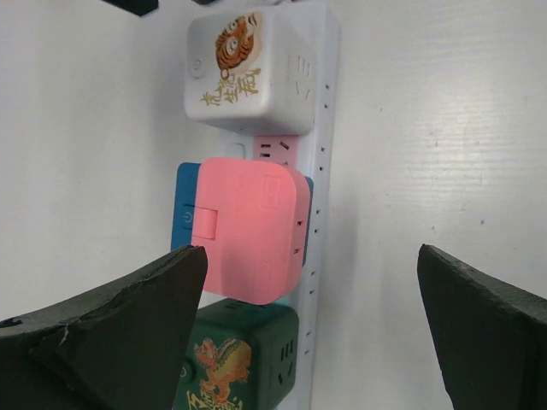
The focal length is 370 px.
The pink cube at (249, 231) lies roughly 35 mm from the fingertips.
The left-right offset of the blue cube at (185, 209) with respect to the end effector is 70 mm left.
The distance from the fingertips to the white power strip is 112 mm.
The forward distance from the fingertips along the approach axis to the blue cube at (185, 209) is 50 mm.
Measured against the claw, the dark green cube at (241, 359) lies left.
